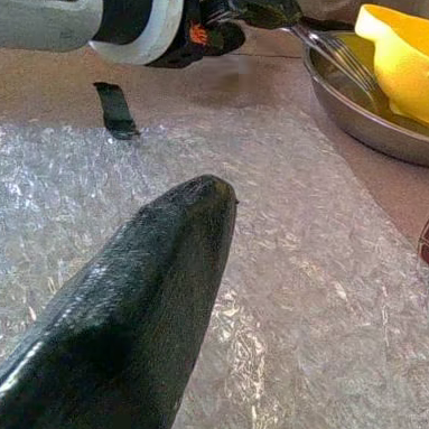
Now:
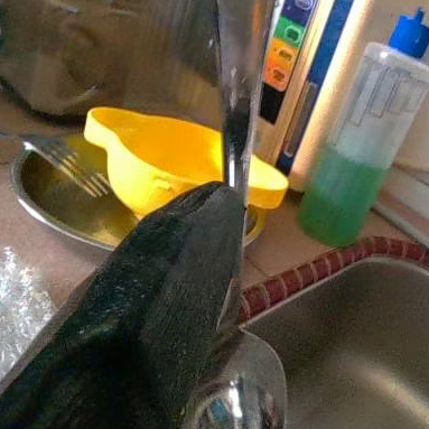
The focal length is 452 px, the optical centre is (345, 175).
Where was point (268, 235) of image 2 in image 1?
out of view
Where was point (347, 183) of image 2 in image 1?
out of view
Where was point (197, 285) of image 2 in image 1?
on the gripper
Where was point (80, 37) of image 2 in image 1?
out of view
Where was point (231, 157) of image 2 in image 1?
moved
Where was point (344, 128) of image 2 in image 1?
out of view
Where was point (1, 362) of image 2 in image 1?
[316, 201]
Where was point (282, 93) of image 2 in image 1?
out of view
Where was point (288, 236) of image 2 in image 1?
out of view
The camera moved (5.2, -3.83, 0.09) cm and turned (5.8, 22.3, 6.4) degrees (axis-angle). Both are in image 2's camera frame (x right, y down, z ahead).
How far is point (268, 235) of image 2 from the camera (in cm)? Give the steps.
In image 1: out of view, so can't triangulate
Depth by eye ≈ 36.6 cm
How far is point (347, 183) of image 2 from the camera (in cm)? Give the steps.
In image 1: out of view, so can't triangulate
Depth by eye ≈ 36.9 cm
